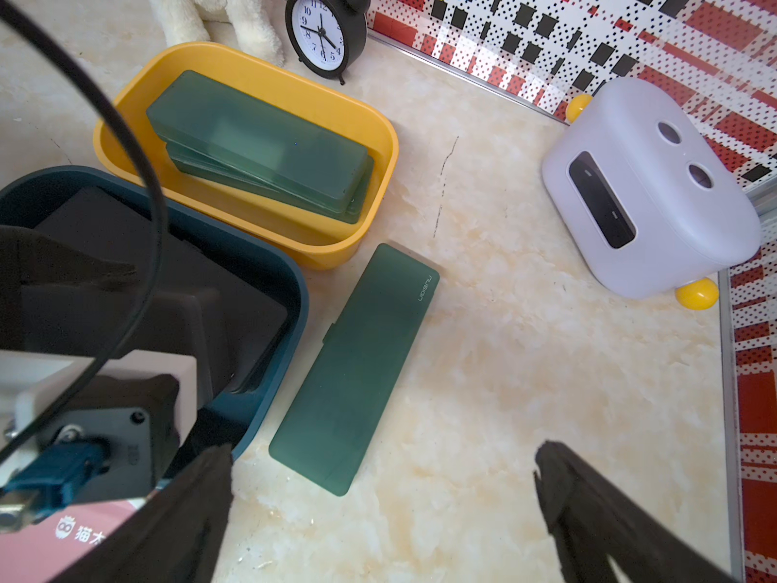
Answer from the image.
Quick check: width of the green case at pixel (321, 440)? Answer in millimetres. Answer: 69 millimetres
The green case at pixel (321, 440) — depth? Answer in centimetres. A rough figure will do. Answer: I'd estimate 26 centimetres.
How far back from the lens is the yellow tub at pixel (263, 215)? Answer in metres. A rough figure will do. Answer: Its depth is about 0.34 metres.
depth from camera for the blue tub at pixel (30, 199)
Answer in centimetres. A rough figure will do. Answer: I'd estimate 26 centimetres.
